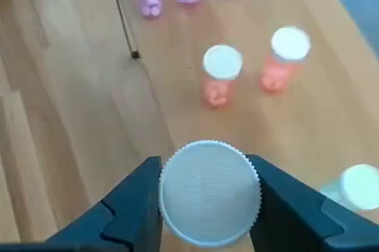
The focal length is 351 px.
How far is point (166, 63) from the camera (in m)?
0.31
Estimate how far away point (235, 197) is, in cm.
8.7
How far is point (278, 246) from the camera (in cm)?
7.7
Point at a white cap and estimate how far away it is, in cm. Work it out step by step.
Location: (209, 192)
Edges: (209, 140), (209, 247)
Span in the image = 247 - 140 = 107 px
Actual span ≈ 2.6 cm
Depth = focal length * actual span / span in the image = 351 * 2.6 / 107 = 8.5 cm
